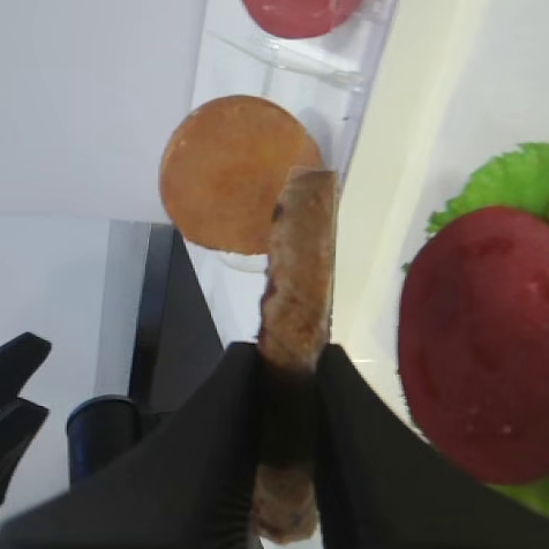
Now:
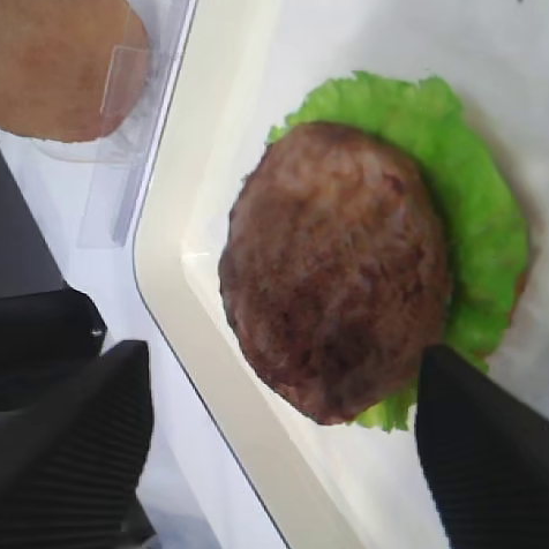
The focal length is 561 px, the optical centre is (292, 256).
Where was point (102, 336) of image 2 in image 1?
hidden
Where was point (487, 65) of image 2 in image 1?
out of view
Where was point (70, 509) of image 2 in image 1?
on the gripper
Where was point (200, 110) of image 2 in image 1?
[364, 213]
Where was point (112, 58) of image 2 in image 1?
[289, 177]
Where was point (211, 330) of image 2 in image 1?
hidden
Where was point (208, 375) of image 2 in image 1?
hidden
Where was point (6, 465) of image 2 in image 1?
on the gripper
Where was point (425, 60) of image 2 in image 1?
out of view
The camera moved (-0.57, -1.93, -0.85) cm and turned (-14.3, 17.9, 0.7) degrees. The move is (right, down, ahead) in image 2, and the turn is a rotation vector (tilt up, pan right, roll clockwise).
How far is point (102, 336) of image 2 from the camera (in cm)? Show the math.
Match in image 1: hidden, so can't triangulate
Depth ≈ 46.7 cm
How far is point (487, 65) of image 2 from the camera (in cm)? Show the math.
Match in image 1: out of view, so can't triangulate
Depth ≈ 16.7 cm
